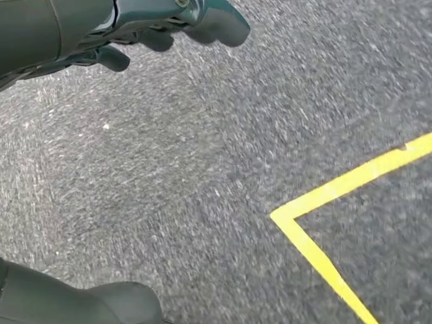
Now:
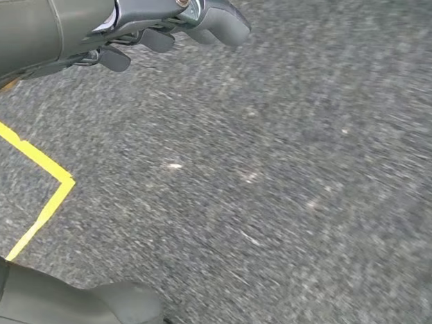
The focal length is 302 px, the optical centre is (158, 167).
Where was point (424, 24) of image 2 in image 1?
out of view
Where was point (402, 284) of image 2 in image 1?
out of view
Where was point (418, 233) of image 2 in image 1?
out of view
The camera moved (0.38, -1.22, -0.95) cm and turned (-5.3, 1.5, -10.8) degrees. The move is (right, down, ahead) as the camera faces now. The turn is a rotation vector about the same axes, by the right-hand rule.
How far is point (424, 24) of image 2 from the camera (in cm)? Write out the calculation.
In image 1: out of view, so can't triangulate
Depth by eye ≈ 45.3 cm
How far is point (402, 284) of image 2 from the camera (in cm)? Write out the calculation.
In image 1: out of view, so can't triangulate
Depth by eye ≈ 36.6 cm
